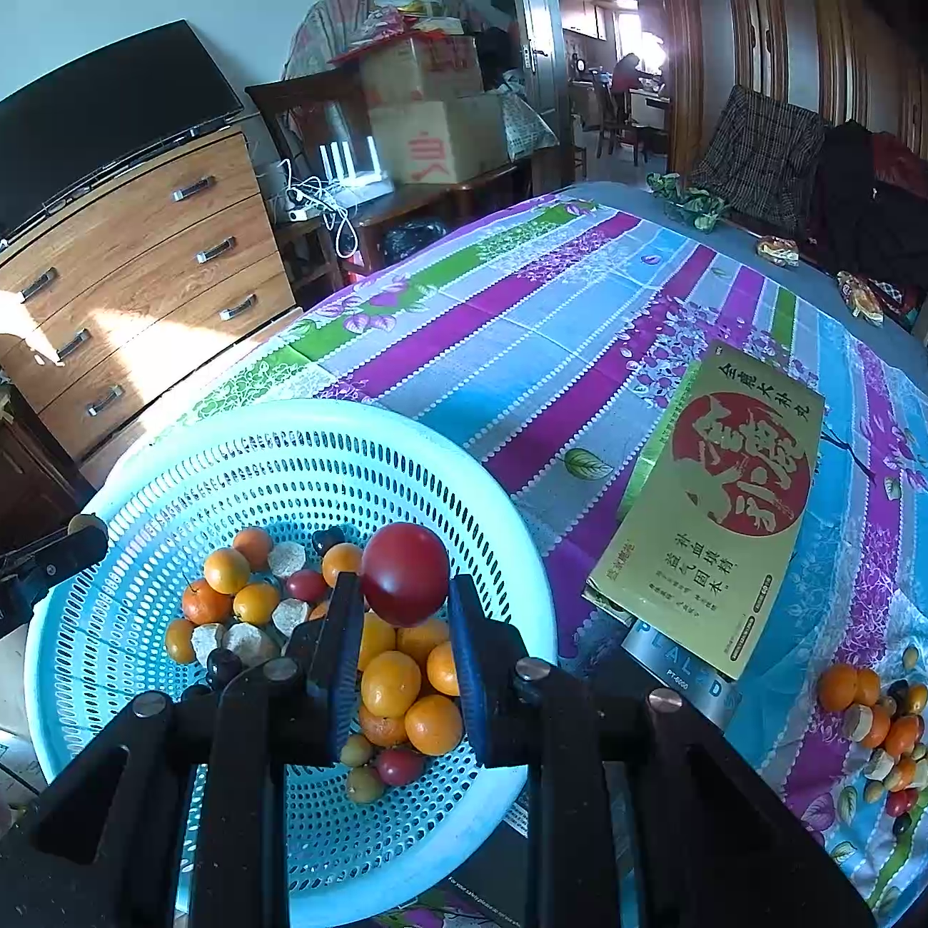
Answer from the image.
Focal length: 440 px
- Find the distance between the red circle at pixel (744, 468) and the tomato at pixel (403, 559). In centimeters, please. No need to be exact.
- 26 centimeters
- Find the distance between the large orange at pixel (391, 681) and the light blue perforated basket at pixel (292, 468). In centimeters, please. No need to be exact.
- 19 centimeters
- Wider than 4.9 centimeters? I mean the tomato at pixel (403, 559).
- no
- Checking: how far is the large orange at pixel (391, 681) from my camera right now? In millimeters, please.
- 236 millimeters
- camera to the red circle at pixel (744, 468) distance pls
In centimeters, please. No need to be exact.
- 23 centimeters
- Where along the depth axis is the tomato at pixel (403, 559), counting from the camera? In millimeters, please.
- 116 millimeters
